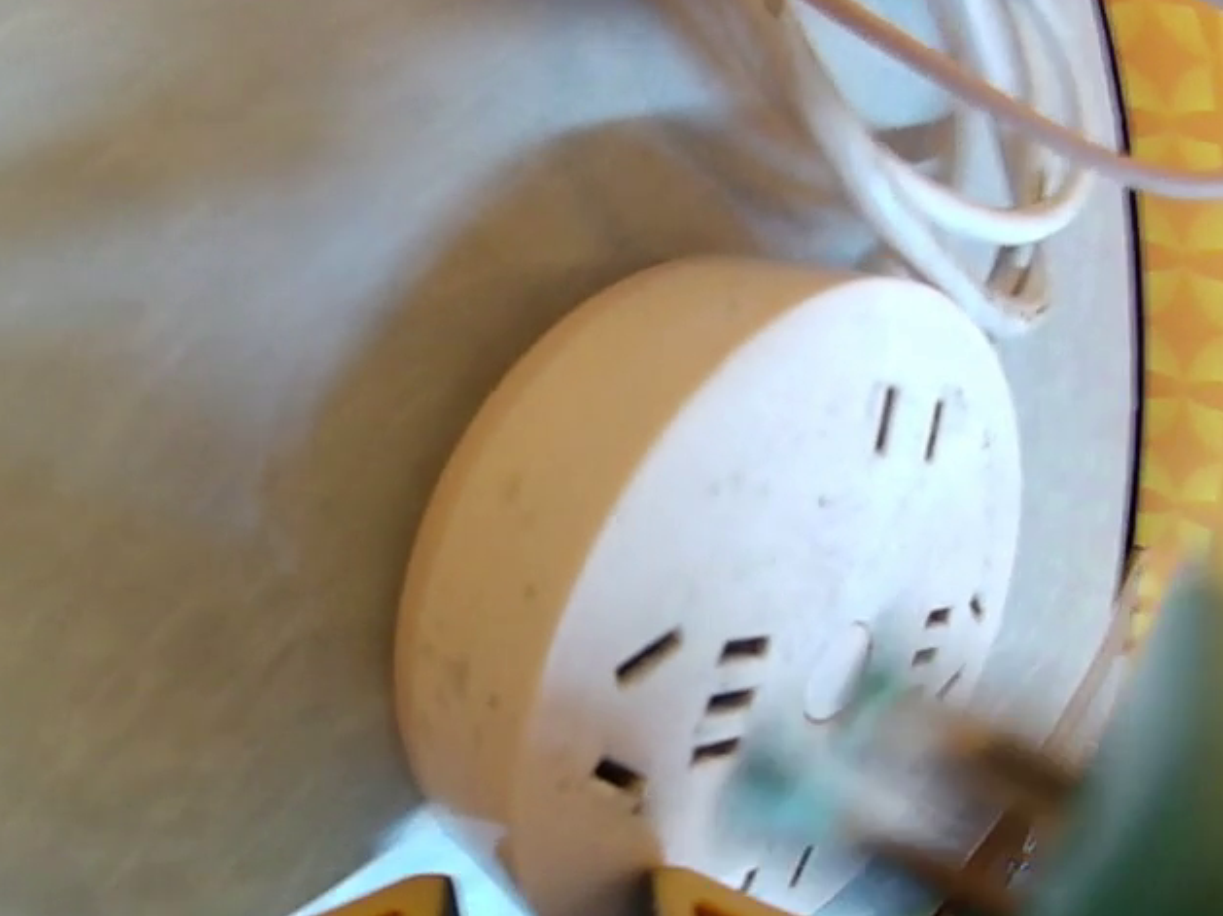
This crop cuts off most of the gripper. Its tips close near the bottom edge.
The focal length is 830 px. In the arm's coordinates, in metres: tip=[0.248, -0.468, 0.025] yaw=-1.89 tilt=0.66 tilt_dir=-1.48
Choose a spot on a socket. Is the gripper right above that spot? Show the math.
Socket: at (735, 493)
Spot straight below the gripper: (548, 887)
Offset right in the picture ≈ 0.012 m
Offset up in the picture ≈ 0.049 m
Picture right, in the arm's axes = (cos(yaw), sin(yaw)) = (cos(-1.89), sin(-1.89)) = (-0.314, -0.949)
Picture up, in the arm's axes = (-sin(yaw), cos(yaw)) = (0.949, -0.314)
Move = offset right · picture right + offset up · picture up = 0.012 · (-0.314, -0.949) + 0.049 · (0.949, -0.314) = (0.043, -0.027) m
Target = tip + move = (0.248, -0.468) + (0.043, -0.027) = (0.291, -0.495) m
Length of the move = √(0.043² + (-0.027)²) = 0.051 m
Lined up (within 0.02 m)? 0.051 ≥ 0.02, so no
